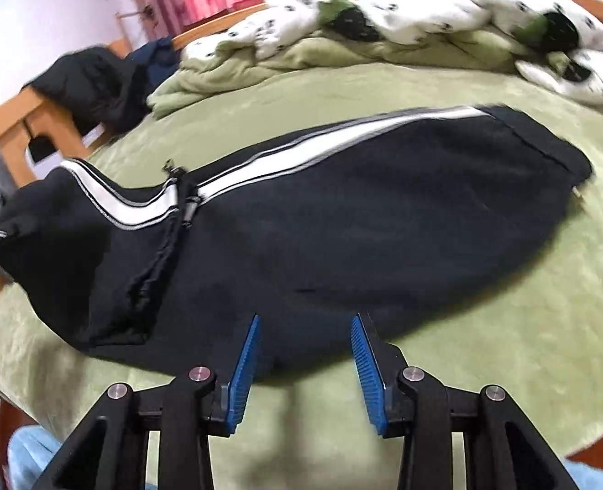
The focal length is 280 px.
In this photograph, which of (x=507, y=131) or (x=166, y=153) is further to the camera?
(x=166, y=153)

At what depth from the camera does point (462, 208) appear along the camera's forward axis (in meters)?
0.197

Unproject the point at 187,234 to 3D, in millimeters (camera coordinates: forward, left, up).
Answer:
(266, 114, 11)

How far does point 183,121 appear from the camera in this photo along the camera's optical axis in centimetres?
65.3

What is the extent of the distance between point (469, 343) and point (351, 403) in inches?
3.27

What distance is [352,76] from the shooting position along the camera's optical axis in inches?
21.98

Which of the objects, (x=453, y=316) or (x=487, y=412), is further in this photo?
(x=453, y=316)

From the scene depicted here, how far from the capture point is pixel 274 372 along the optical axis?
0.168 meters

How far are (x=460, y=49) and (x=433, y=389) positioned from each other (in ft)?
2.524

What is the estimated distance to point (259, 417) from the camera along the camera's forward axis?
5.88 inches

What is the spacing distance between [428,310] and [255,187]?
200 mm

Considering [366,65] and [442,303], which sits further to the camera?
[366,65]

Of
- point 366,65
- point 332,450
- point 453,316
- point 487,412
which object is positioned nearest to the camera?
point 487,412

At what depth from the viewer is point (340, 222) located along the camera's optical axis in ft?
0.728

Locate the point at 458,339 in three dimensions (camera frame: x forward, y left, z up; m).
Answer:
(0.151, -0.099, -0.060)

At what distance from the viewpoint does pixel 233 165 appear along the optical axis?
32.2cm

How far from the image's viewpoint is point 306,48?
627 millimetres

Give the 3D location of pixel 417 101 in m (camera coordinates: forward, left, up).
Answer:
(0.402, -0.194, 0.243)

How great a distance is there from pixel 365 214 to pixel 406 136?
0.375ft

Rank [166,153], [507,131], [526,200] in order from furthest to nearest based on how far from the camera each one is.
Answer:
[166,153]
[507,131]
[526,200]

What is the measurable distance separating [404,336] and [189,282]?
173 mm

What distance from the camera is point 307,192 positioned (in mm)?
253

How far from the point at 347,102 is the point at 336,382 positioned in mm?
445
